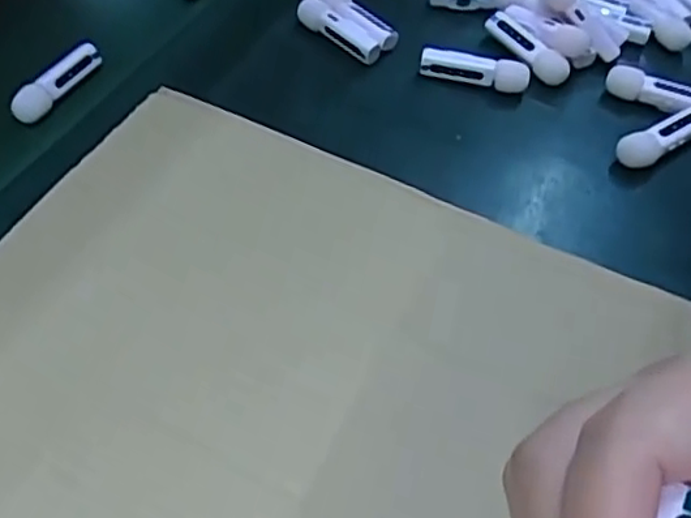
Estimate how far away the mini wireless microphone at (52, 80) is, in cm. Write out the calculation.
Edge pixels: (14, 118), (96, 47)
Actual span across the line of sight ≈ 6.6 cm
Span in pixels = √((96 − 14)² + (118 − 47)²) = 108 px
Focal length ≈ 760 px
Depth = focal length × actual span / span in pixels = 760 × 6.6 / 108 = 46.4 cm
